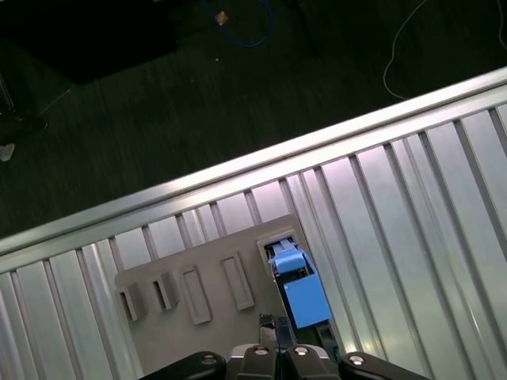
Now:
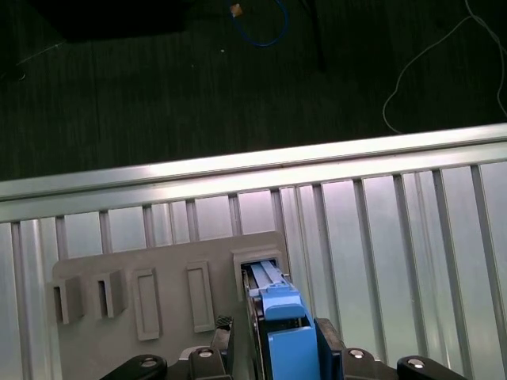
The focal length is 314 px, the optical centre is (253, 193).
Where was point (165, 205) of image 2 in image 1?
[193, 211]
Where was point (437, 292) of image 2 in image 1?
[444, 240]
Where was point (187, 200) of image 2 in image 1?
[210, 203]
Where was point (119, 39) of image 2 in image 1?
[121, 72]
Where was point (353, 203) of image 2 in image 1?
[353, 177]
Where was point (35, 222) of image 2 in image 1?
[93, 245]
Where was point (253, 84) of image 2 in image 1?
[253, 84]
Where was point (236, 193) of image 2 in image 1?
[250, 189]
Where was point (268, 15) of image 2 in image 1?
[253, 15]
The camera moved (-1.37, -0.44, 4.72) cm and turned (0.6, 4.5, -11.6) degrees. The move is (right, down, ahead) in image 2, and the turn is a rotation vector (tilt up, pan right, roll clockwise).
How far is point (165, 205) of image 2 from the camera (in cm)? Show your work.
In image 1: (193, 211)
Lens distortion: small
Corrected for the turn = (193, 211) rotated by (-0.6, -4.5, 11.6) degrees = (164, 199)
Shift in y = 199 - 205 = -6 px, too small to triangulate
Estimated depth ~ 28.9 cm
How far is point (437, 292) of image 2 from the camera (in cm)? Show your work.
In image 1: (444, 240)
Lens distortion: small
Corrected for the turn = (444, 240) rotated by (-0.6, -4.5, 11.6) degrees = (399, 275)
Shift in x = 399 - 437 = -38 px
Pixels from centre = 399 - 253 = 146 px
Depth = (focal length * move right - pixels from centre * move ahead) / shift = (314 * (-1.37) - 146 * 4.72) / (-38) = (-430.18 - 689.12) / (-38) = -1119.3 / (-38) = 29.5 cm
